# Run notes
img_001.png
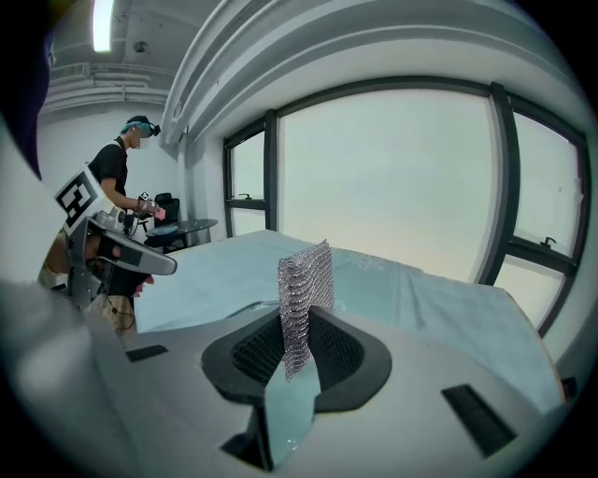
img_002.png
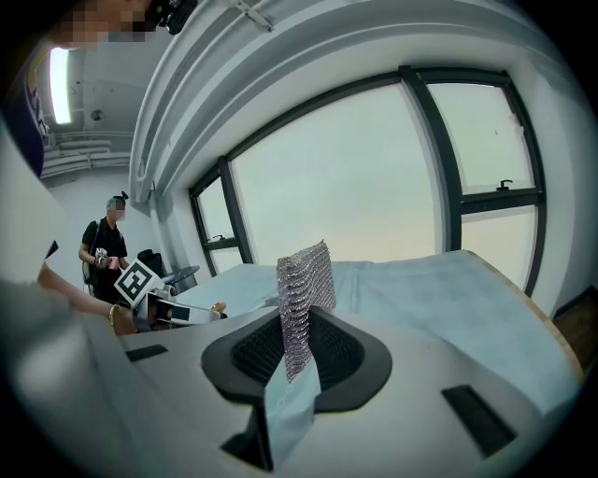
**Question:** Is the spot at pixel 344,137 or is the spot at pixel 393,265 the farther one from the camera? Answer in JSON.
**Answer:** {"estimate": "spot at pixel 344,137"}

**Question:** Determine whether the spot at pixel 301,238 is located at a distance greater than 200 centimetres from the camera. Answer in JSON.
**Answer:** {"estimate": false}

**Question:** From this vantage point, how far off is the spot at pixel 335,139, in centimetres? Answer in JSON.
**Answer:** {"estimate_cm": 80.1}

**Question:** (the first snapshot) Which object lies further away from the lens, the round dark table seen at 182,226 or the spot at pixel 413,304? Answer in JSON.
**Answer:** {"estimate": "round dark table seen at 182,226"}

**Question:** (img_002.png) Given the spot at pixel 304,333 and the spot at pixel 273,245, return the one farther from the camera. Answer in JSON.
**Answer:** {"estimate": "spot at pixel 273,245"}

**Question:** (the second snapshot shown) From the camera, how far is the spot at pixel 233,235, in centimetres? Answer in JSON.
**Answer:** {"estimate_cm": 155.6}

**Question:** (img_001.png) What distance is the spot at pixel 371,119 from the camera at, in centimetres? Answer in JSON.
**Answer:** {"estimate_cm": 67.5}

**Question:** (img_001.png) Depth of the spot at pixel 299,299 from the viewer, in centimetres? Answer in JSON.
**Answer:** {"estimate_cm": 8.7}

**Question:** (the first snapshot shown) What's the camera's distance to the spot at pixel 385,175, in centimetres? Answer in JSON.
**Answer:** {"estimate_cm": 72.4}

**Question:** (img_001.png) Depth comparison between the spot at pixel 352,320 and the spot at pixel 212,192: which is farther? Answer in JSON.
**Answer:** {"estimate": "spot at pixel 212,192"}

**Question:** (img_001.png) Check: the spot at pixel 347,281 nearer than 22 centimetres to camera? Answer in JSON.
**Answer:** {"estimate": false}

